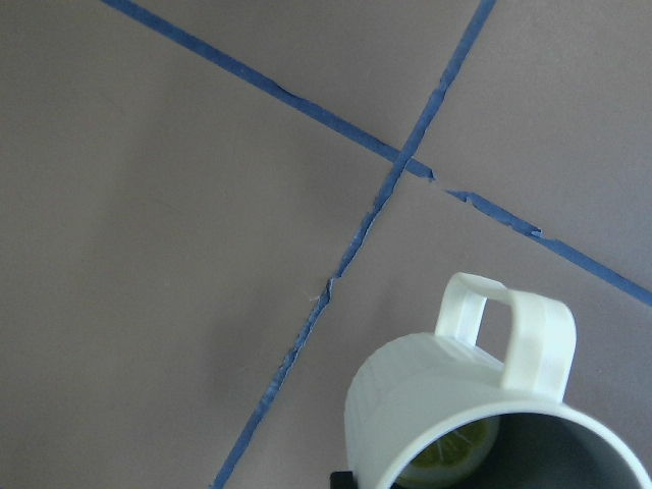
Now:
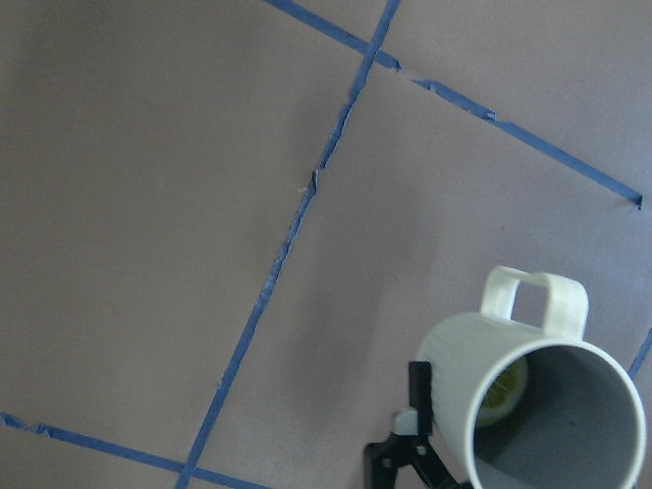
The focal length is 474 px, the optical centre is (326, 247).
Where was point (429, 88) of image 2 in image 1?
[465, 200]
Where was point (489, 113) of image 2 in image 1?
[534, 230]
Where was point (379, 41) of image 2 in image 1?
[412, 149]
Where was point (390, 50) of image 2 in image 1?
[424, 159]
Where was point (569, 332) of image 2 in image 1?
moved
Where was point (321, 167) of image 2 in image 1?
[337, 276]
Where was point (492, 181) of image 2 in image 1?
hidden
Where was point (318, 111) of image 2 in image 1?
[338, 218]
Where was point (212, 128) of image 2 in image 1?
[225, 230]
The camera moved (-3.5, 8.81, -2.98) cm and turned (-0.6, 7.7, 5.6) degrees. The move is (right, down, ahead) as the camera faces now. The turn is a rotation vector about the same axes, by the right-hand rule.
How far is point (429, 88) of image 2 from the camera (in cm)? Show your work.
In image 1: (465, 200)
Lens distortion: small
Corrected for the turn = (465, 200) rotated by (0.6, -7.7, -5.6) degrees = (393, 186)
Parallax in y = 186 - 88 = 98 px
Pixels from centre = 186 - 247 = -61 px
Depth = (focal length * move down - pixels from centre * move ahead) / parallax = (474 * 8.81 - (-61) * (-2.98)) / 98 = (4175.94 - 181.78) / 98 = 3994.16 / 98 = 40.8 cm
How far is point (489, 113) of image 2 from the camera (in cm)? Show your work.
In image 1: (534, 230)
Lens distortion: small
Corrected for the turn = (534, 230) rotated by (0.6, -7.7, -5.6) degrees = (459, 210)
Parallax in y = 210 - 113 = 97 px
Pixels from centre = 210 - 247 = -37 px
Depth = (focal length * move down - pixels from centre * move ahead) / parallax = (474 * 8.81 - (-37) * (-2.98)) / 97 = (4175.94 - 110.26) / 97 = 4065.68 / 97 = 41.9 cm
